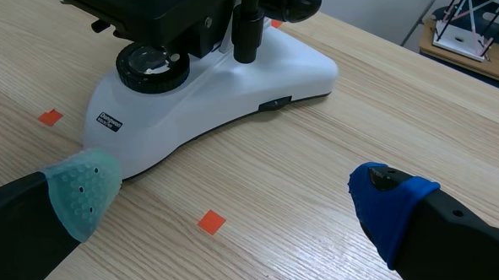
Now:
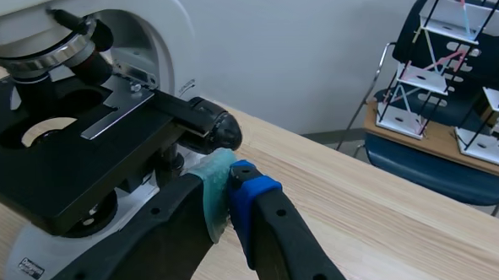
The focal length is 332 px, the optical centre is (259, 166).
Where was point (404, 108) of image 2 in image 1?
[468, 26]
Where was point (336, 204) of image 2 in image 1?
[402, 97]
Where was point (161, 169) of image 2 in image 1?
[241, 20]
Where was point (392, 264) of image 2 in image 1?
[460, 156]
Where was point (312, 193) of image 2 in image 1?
[377, 85]
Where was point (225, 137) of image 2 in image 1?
out of view
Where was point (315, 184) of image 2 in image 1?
[379, 77]
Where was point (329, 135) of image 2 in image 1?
hidden
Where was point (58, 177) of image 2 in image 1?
out of view
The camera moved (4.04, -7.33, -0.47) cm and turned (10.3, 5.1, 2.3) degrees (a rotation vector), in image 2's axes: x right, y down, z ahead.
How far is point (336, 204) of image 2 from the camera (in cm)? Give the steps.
In image 1: (402, 97)
Lens distortion: small
Corrected for the turn = (402, 97) rotated by (-10.3, -5.1, -2.3) degrees = (364, 154)
Disparity in y = 154 - 204 = -50 px
Pixels from centre = 154 - 166 = -12 px
Depth = (focal length · move down - pixels from centre · move ahead) / disparity = (332 · (-7.33) - (-12) · (-0.47)) / (-50) = (-2433.56 - 5.64) / (-50) = -2439.2 / (-50) = 48.8 cm
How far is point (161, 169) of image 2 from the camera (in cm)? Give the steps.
In image 1: (241, 20)
Lens distortion: small
Corrected for the turn = (241, 20) rotated by (-10.3, -5.1, -2.3) degrees = (209, 87)
Disparity in y = 87 - 169 = -82 px
Pixels from centre = 87 - 166 = -79 px
Depth = (focal length · move down - pixels from centre · move ahead) / disparity = (332 · (-7.33) - (-79) · (-0.47)) / (-82) = (-2433.56 - 37.13) / (-82) = -2470.69 / (-82) = 30.1 cm
